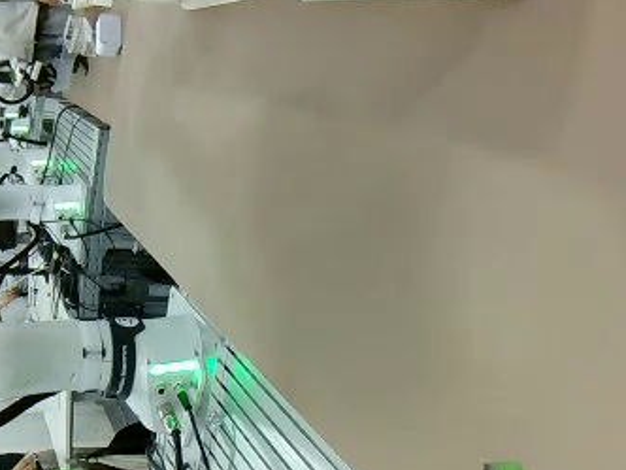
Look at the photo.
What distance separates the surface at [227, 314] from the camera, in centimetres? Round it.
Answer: roughly 65 centimetres
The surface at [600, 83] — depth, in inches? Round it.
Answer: roughly 12 inches
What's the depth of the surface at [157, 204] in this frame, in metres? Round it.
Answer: roughly 0.87 metres
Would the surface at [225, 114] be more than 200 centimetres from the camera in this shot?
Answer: no
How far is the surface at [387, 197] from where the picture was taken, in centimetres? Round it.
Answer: roughly 44 centimetres
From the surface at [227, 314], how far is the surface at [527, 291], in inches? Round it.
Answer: roughly 15 inches
